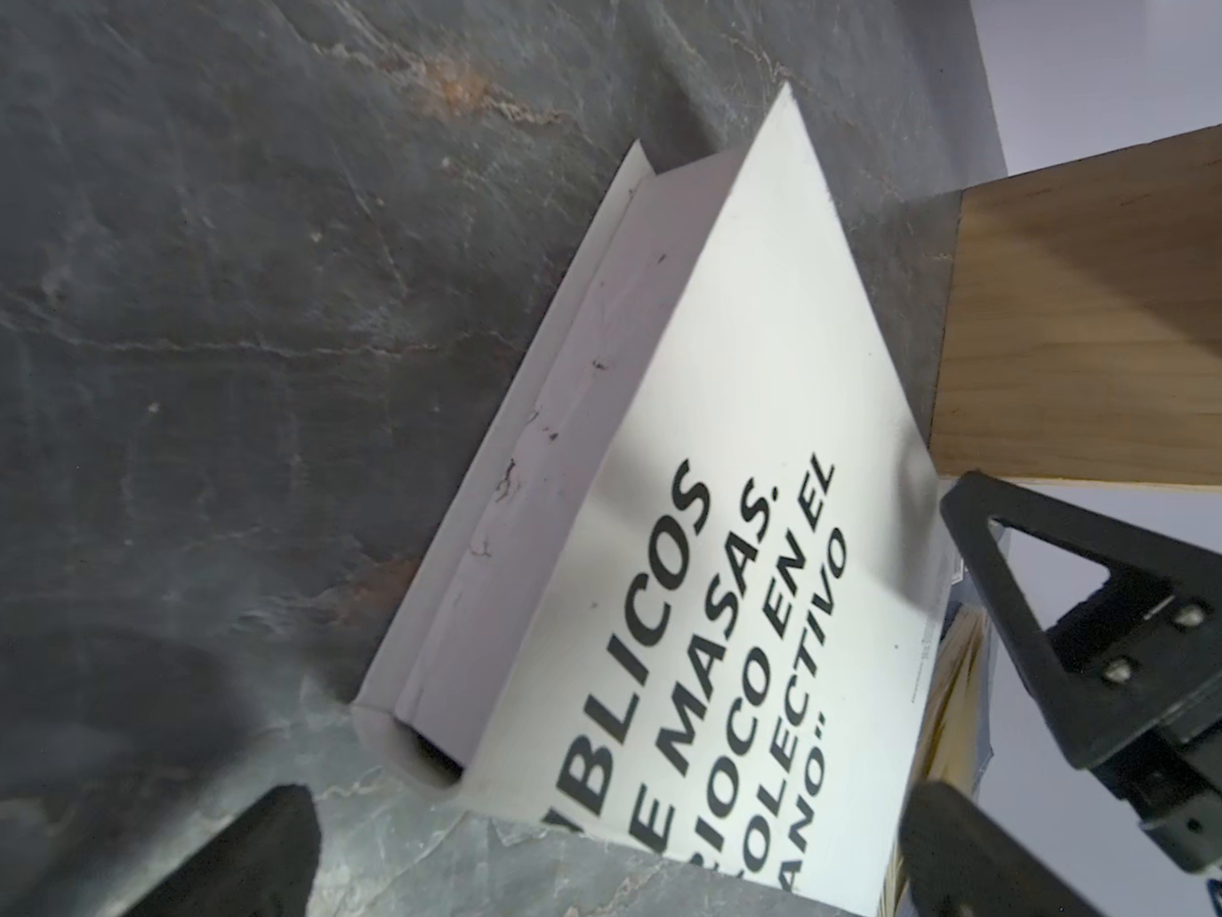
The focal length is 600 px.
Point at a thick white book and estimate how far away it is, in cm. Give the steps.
Position in the image: (651, 671)
Opposite edges: (607, 838), (802, 121)
Size in the image = sqrt((802 - 607)^2 + (838 - 121)^2) = 743 px
True size: about 15.9 cm
Depth = focal length * true size / size in the image = 600 * 15.9 / 743 = 12.8 cm
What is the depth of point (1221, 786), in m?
0.149
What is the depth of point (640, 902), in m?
0.191
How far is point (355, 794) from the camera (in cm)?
12.1
